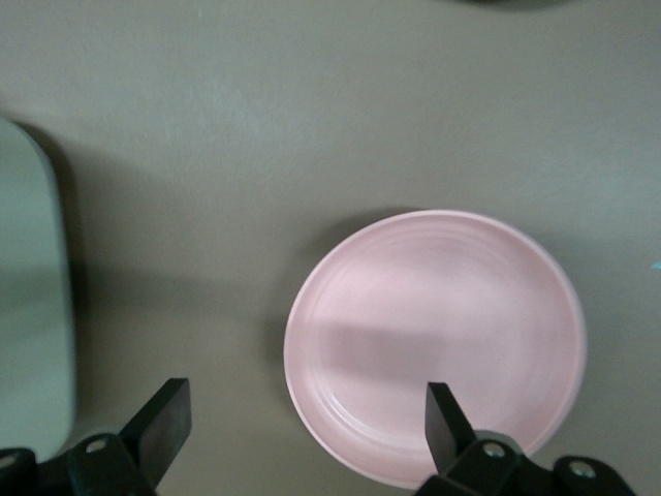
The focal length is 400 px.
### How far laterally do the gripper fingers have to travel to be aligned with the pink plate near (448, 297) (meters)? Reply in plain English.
That's 0.092 metres right.

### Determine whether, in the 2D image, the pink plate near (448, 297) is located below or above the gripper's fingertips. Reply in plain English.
The pink plate near (448, 297) appears above the gripper's fingertips in the 2D image.

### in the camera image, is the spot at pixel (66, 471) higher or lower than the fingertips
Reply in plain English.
The spot at pixel (66, 471) is lower in the camera image.

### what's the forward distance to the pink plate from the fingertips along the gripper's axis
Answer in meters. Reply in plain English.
Around 0.123 metres to go.

